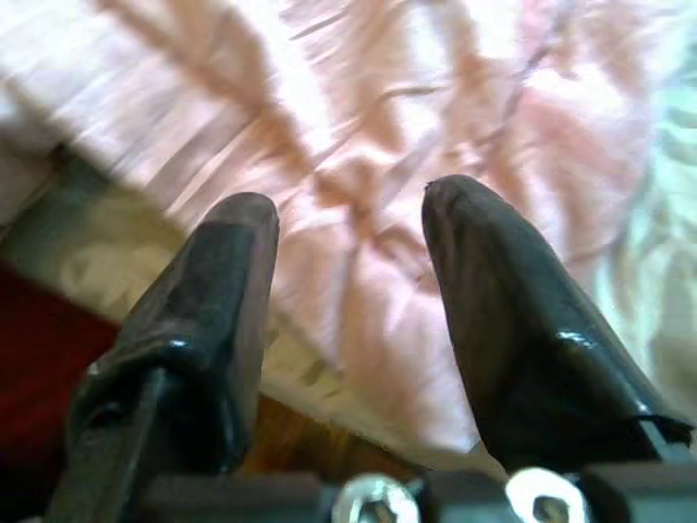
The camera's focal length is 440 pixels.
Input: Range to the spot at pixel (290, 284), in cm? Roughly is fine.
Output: 14 cm
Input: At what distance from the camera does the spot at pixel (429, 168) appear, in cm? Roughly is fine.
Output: 13 cm
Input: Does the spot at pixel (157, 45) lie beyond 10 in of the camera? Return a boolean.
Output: False
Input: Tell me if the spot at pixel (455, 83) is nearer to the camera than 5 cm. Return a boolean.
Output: False
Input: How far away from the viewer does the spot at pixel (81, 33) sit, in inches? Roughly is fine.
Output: 6 in
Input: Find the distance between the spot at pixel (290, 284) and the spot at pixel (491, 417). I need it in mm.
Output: 84 mm
